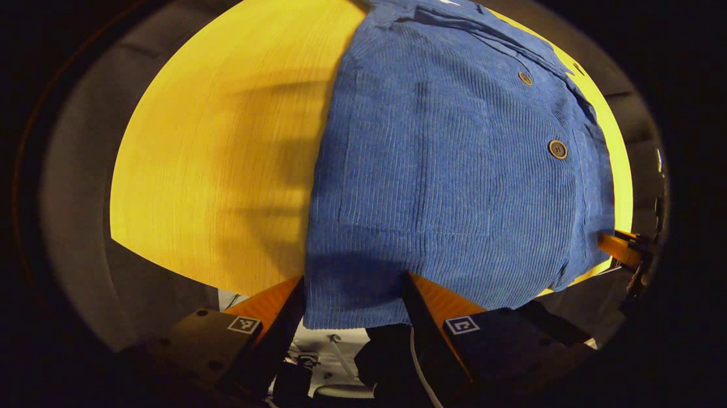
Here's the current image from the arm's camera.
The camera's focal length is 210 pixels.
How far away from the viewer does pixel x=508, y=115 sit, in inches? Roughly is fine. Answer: 5 inches
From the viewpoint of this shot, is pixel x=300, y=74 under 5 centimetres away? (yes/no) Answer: No
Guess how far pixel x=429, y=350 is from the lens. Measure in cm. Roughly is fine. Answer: 7 centimetres
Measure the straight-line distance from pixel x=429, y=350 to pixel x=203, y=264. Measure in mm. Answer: 192 millimetres
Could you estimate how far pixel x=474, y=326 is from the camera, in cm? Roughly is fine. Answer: 6 centimetres
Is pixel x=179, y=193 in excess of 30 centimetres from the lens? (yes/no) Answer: No
